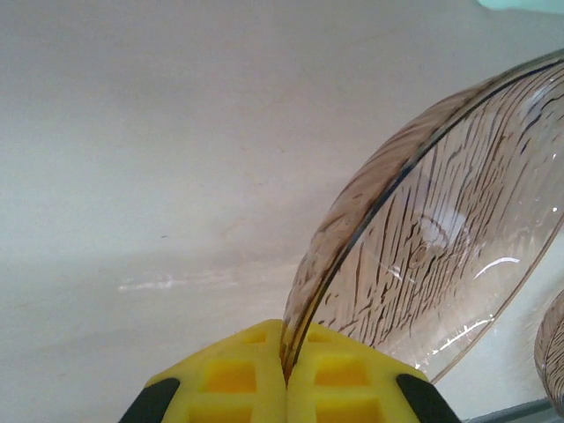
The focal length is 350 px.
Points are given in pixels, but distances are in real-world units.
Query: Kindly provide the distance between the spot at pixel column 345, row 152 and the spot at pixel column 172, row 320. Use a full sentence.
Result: The distance of the spot at pixel column 345, row 152 from the spot at pixel column 172, row 320 is about 11.1 cm.
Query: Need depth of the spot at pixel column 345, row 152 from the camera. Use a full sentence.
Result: The range from the camera to the spot at pixel column 345, row 152 is 16.2 cm.
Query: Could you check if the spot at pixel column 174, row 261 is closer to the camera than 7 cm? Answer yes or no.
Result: No.
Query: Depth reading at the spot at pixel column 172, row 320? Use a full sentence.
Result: Along the camera's viewing axis, the spot at pixel column 172, row 320 is 15.7 cm out.
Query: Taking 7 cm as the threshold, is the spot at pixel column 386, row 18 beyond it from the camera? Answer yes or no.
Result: Yes.
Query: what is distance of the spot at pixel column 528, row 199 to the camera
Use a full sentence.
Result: The camera sees the spot at pixel column 528, row 199 at a depth of 15.0 cm.
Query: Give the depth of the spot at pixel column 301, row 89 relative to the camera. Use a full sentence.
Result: The distance from the camera to the spot at pixel column 301, row 89 is 14.7 cm.
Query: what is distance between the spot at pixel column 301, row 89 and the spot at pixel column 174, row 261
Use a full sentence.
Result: The 3D distance between the spot at pixel column 301, row 89 and the spot at pixel column 174, row 261 comes to 9.2 cm.
